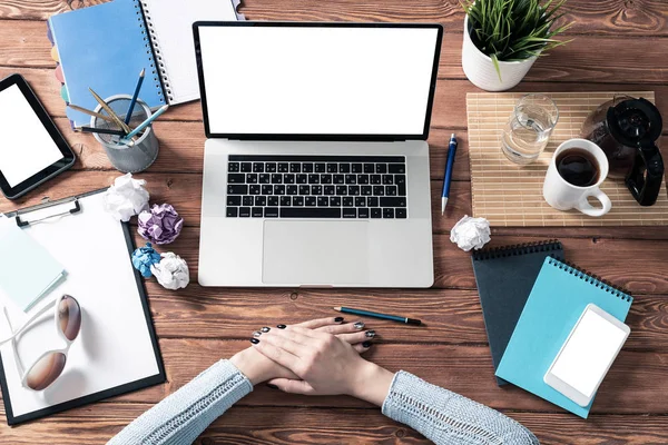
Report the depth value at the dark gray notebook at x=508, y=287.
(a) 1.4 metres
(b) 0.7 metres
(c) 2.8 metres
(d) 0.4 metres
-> (a)
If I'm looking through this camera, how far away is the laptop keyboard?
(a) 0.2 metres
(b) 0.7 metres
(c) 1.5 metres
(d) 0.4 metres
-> (c)
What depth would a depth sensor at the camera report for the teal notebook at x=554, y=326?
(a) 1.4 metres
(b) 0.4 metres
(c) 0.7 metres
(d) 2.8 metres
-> (a)
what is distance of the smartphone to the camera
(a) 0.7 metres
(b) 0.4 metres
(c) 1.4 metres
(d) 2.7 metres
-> (c)
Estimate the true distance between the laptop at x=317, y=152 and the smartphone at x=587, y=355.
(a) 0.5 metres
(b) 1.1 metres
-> (a)
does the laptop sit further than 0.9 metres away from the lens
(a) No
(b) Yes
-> (b)
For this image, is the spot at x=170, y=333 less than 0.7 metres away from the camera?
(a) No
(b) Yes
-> (a)
